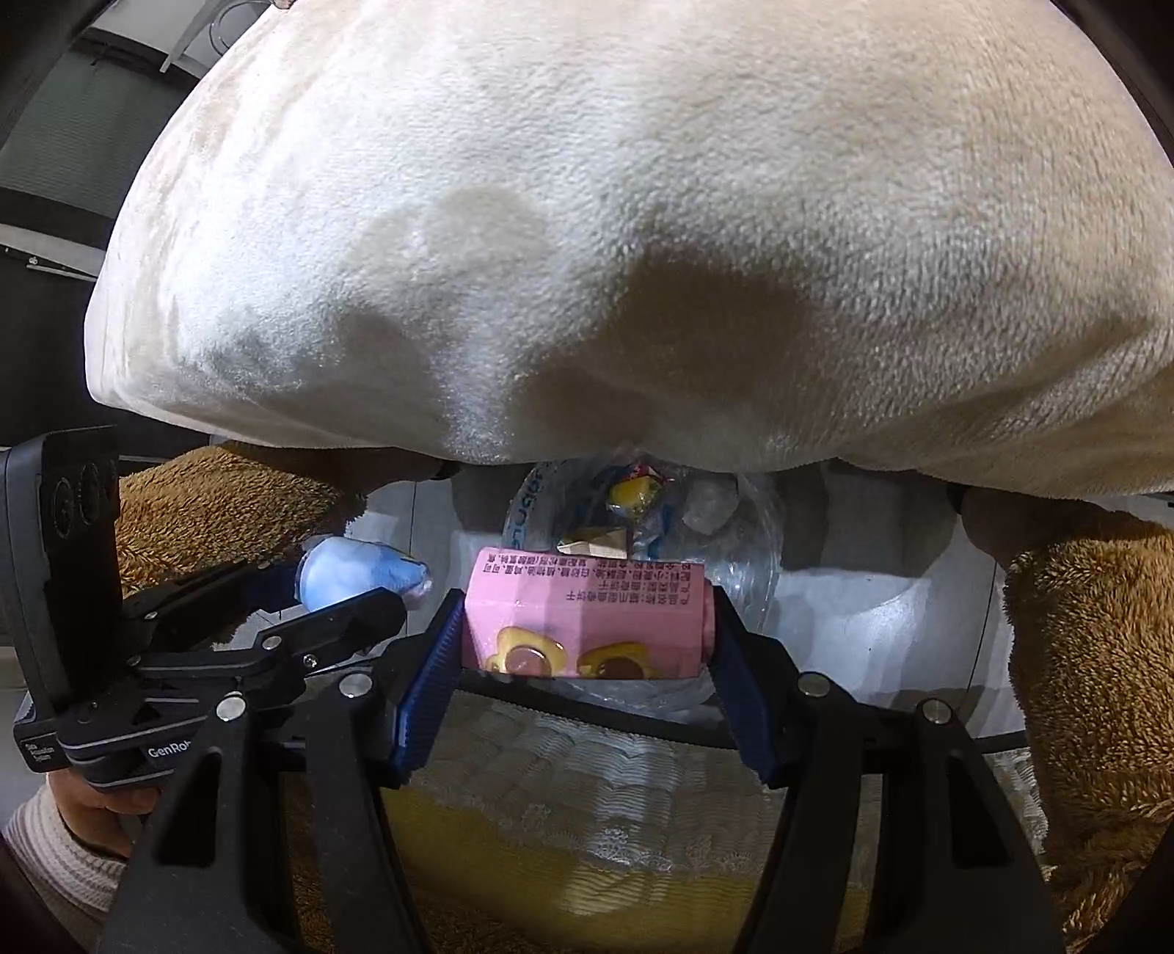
gripper aperture needed for the pink box at x=540, y=614?
=> 2.9 centimeters
quick check: the cream plush blanket at x=706, y=233 or the pink box at x=540, y=614 closer to cam?
=> The cream plush blanket
